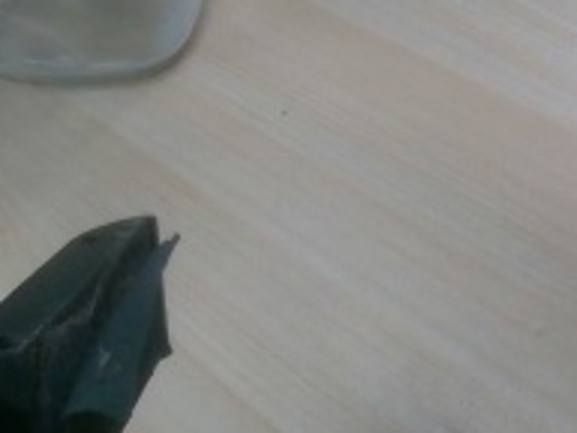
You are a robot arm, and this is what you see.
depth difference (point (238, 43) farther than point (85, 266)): 14 cm.
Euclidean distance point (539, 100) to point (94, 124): 13 cm.
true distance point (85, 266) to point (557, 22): 19 cm.
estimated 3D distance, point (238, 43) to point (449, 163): 8 cm.
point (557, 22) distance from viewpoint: 21 cm.
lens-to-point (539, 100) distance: 19 cm.
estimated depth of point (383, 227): 17 cm.
